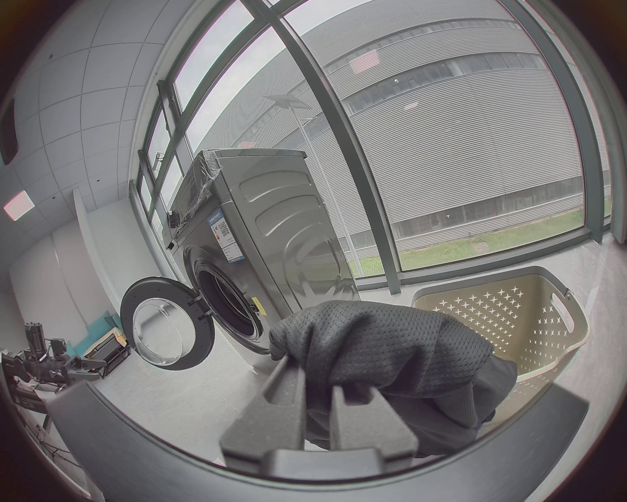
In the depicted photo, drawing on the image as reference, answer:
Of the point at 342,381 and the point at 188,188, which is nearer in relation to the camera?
the point at 342,381

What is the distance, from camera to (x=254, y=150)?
1.232 feet

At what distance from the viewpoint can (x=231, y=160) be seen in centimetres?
31.5

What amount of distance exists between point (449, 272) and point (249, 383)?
1.218 meters

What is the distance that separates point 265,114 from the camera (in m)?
0.911

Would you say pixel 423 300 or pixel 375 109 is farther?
pixel 375 109

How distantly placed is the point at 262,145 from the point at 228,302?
1.011 metres

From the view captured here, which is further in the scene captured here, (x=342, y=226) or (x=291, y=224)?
(x=342, y=226)

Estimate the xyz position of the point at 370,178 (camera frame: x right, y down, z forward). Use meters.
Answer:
(0.287, -0.368, 0.800)

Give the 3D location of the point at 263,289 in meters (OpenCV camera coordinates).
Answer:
(-0.106, 0.081, 0.341)

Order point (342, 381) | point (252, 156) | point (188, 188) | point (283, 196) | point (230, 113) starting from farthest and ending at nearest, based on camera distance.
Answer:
point (230, 113)
point (283, 196)
point (252, 156)
point (188, 188)
point (342, 381)

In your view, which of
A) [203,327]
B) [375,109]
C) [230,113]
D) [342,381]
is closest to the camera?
[342,381]

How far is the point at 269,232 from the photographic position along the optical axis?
1.233 ft

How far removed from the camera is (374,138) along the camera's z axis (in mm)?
758

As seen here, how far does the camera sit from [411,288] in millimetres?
884

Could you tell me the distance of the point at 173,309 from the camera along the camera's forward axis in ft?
1.780

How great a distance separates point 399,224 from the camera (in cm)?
89.6

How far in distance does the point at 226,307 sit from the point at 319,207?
1.839 ft

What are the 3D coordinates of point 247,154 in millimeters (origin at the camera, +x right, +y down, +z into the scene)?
(-158, -229, 355)

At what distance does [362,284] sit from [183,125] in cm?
231.0

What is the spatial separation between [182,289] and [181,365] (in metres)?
0.366

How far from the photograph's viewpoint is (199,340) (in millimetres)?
602

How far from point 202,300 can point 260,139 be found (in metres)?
1.055
